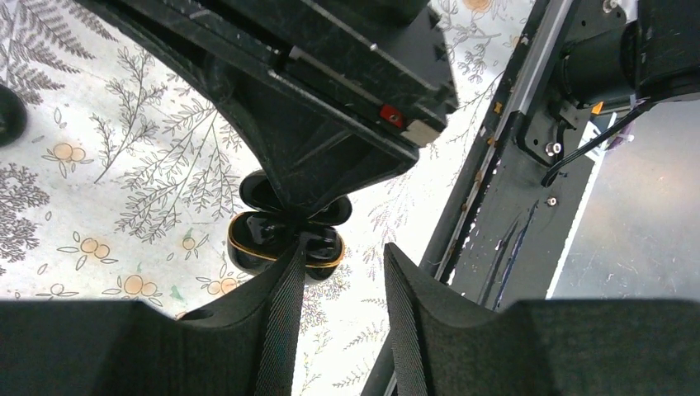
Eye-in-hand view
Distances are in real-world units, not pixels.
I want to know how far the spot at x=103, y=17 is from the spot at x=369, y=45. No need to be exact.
6 centimeters
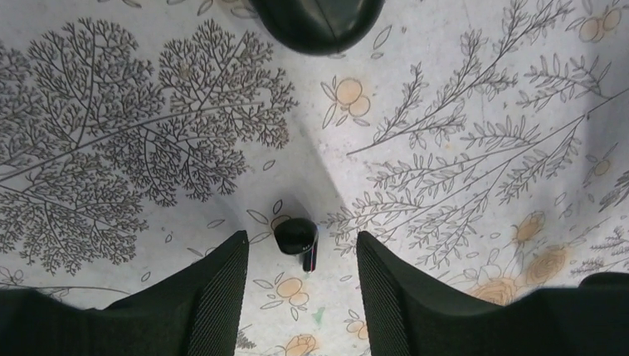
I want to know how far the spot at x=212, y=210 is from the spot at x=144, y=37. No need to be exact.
7 centimeters
